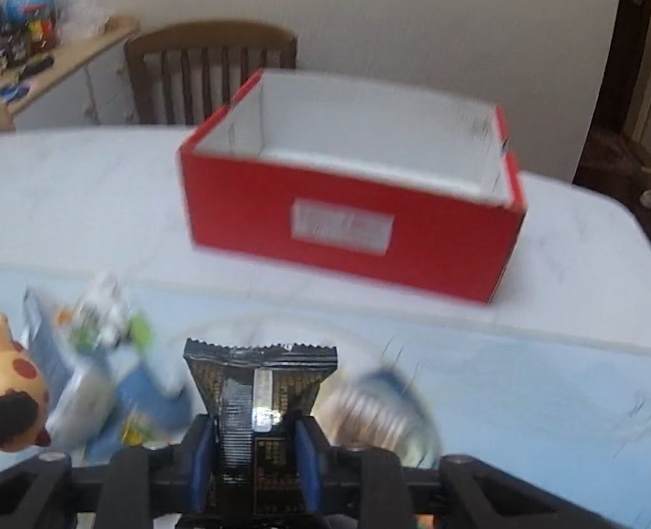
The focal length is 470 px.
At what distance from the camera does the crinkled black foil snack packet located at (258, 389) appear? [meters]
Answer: 0.137 m
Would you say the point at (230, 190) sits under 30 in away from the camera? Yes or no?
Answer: yes
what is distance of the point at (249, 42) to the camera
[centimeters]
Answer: 109.2 cm
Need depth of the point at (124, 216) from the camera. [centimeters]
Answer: 48.6 cm
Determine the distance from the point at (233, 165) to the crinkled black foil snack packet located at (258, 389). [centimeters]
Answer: 26.7 cm
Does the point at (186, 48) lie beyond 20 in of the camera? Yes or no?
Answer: yes
